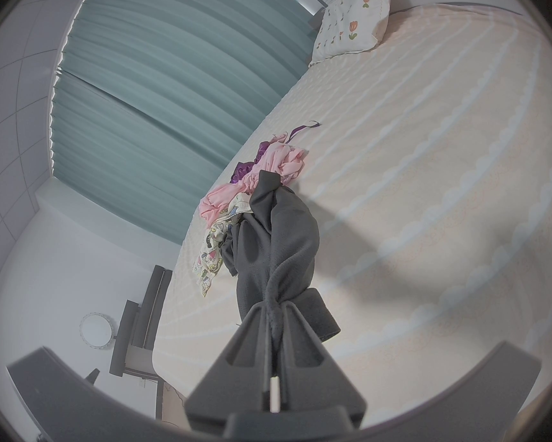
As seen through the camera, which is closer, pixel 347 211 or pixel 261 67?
pixel 347 211

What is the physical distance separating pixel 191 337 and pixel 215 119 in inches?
63.24

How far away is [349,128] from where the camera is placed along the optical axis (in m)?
0.293

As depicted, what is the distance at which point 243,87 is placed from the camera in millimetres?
1154

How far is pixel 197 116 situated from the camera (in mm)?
1272

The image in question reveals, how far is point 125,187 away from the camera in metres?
1.649

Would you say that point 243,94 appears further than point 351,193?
Yes

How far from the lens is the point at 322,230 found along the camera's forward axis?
0.798ft

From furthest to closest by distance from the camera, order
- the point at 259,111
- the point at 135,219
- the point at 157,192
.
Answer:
the point at 135,219
the point at 157,192
the point at 259,111

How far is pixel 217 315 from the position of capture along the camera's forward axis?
1.178 feet

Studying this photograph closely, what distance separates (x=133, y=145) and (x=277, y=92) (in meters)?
1.584

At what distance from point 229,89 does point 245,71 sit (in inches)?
7.84

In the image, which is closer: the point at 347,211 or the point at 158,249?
the point at 347,211

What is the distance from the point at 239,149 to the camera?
5.102ft

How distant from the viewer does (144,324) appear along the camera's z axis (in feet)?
5.200

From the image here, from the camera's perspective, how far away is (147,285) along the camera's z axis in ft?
6.521

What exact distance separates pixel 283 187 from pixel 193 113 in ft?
4.954

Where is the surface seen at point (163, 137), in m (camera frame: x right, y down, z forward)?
(-1.125, -0.833, 1.343)

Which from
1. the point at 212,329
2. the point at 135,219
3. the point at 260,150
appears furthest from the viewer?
the point at 135,219

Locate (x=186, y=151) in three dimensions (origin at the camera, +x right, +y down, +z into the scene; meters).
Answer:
(-0.917, -0.712, 1.490)

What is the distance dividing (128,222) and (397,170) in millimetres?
3068

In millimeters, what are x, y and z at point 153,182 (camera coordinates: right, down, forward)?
(-1478, -462, 1675)

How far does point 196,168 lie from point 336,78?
1605 mm
